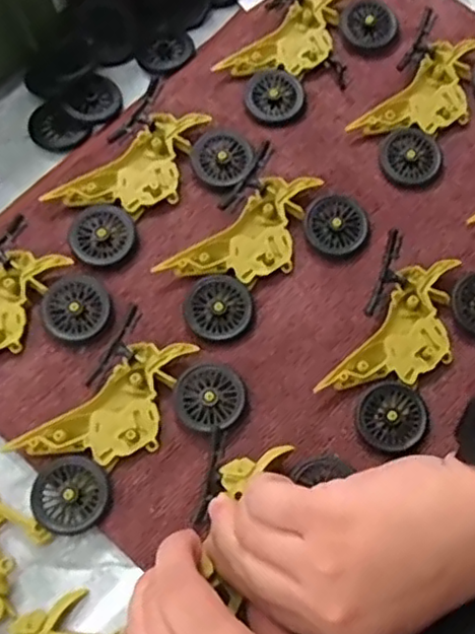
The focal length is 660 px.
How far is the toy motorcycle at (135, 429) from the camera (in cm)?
34.1
